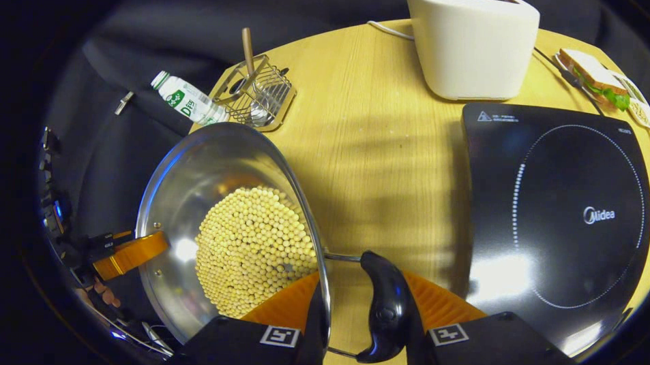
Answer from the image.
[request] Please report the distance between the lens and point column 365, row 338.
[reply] Approx. 7 in.
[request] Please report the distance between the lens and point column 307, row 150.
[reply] Approx. 12 in.
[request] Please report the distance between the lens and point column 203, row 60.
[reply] Approx. 22 in.
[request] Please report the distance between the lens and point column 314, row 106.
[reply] Approx. 13 in.
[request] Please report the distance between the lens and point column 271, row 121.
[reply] Approx. 13 in.
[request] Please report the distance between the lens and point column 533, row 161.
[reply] Approx. 5 in.
